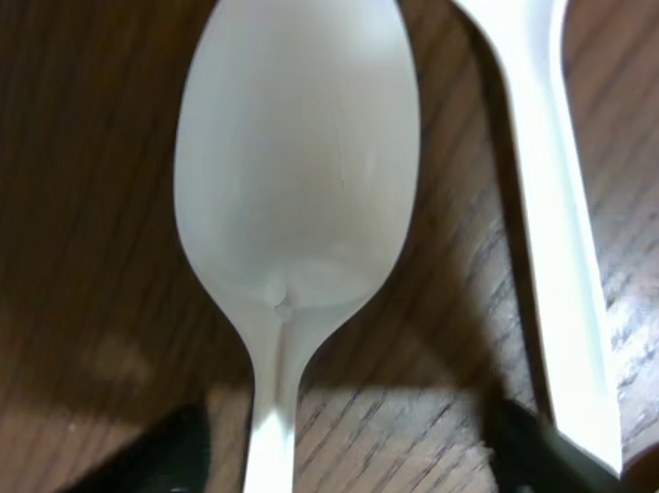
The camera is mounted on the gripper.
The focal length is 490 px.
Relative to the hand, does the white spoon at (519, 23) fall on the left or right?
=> right
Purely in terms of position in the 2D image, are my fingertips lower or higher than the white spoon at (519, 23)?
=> lower
